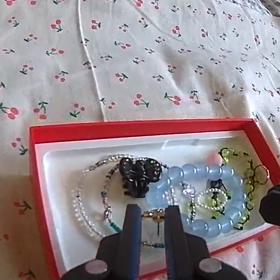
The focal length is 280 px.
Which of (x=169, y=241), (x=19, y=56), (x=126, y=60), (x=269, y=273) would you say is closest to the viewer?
(x=169, y=241)

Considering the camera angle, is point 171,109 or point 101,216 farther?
point 171,109

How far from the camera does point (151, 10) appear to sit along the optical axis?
0.322 meters

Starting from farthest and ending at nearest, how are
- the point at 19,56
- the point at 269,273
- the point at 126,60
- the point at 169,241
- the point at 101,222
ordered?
the point at 126,60 > the point at 19,56 > the point at 269,273 > the point at 101,222 > the point at 169,241

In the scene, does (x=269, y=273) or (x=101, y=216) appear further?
(x=269, y=273)

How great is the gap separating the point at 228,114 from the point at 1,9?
0.271 meters

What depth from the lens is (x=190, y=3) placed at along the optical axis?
1.161 ft

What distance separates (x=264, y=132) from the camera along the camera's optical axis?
28.2 cm

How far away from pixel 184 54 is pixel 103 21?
0.338 feet

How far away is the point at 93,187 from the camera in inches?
6.18

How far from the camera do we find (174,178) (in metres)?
0.172

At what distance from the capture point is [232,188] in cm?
19.0

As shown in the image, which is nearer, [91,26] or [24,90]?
[24,90]

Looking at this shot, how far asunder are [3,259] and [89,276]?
0.096 m

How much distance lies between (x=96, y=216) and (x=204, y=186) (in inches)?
3.13

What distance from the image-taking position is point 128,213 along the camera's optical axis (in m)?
0.113

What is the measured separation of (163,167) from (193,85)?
140 mm

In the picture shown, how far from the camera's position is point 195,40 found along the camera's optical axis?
34.8 cm

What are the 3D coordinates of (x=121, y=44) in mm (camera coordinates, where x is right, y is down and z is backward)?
(-21, -105, -291)

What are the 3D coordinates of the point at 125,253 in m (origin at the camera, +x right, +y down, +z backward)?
(-0.005, 0.037, -0.085)

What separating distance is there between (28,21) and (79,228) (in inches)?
8.90

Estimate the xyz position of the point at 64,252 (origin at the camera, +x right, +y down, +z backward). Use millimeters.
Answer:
(-39, 56, -127)

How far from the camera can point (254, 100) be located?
11.87 inches
